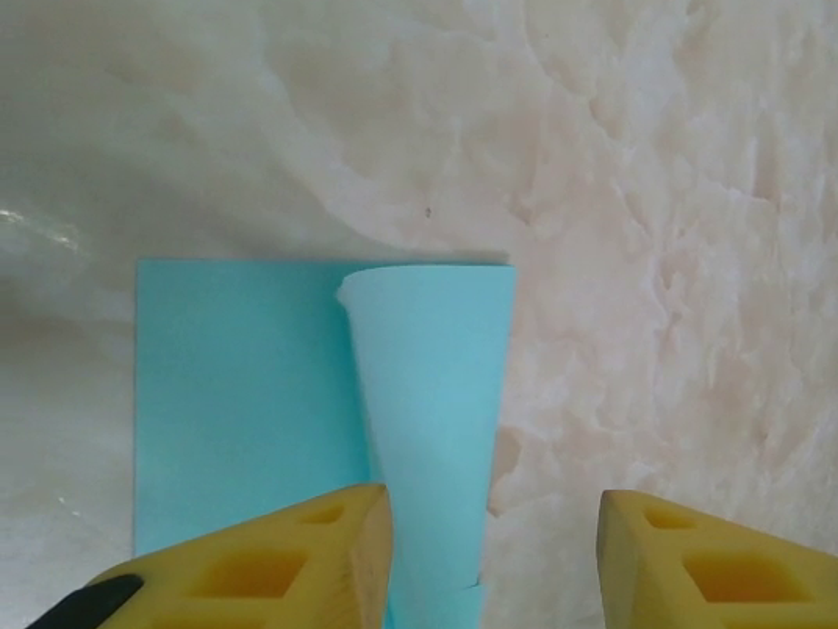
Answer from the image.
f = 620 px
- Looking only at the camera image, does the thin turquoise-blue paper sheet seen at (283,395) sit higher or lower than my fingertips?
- Higher
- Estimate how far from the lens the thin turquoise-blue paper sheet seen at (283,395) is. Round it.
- 14 cm
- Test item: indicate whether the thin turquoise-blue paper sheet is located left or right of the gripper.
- Left
